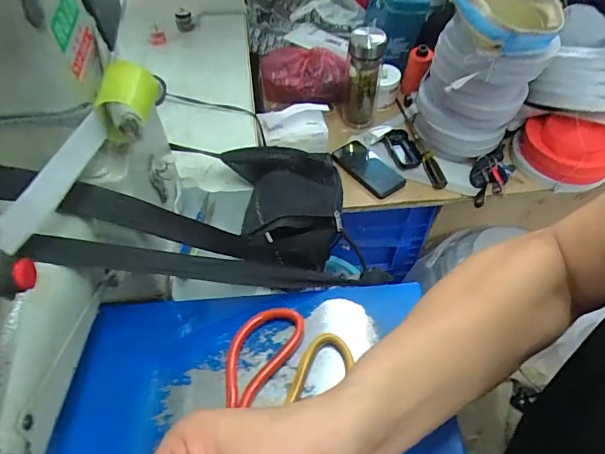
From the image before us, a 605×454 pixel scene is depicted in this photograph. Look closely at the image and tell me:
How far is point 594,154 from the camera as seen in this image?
2.885ft

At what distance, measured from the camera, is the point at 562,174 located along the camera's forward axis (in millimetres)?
892

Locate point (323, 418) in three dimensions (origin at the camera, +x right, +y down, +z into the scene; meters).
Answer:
(0.011, 0.101, 0.237)

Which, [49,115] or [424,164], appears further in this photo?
[424,164]

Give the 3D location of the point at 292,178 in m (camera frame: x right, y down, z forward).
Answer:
(-0.012, -0.059, 0.545)

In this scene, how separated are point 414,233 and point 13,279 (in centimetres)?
96.4

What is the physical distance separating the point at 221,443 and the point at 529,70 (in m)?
0.88

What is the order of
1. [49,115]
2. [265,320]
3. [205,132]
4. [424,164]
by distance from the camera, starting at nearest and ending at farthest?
1. [49,115]
2. [265,320]
3. [205,132]
4. [424,164]

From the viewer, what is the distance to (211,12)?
1.02m

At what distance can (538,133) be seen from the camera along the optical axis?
921mm

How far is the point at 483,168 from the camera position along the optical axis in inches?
37.51

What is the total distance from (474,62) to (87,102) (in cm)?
71.0

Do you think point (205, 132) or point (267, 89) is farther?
point (267, 89)

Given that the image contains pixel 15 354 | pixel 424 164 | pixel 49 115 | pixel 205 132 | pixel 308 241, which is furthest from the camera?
pixel 424 164

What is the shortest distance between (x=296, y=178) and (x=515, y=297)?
0.30 meters

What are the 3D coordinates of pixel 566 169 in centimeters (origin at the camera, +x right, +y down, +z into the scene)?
(52.4, -11.4, 88.8)

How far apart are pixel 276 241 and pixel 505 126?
71.8cm

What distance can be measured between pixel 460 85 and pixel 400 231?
376mm

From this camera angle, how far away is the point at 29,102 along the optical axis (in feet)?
0.99

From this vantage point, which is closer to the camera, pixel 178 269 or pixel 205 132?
pixel 178 269

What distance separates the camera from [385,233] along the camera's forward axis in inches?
42.37

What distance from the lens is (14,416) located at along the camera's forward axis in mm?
261

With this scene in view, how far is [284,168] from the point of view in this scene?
551mm
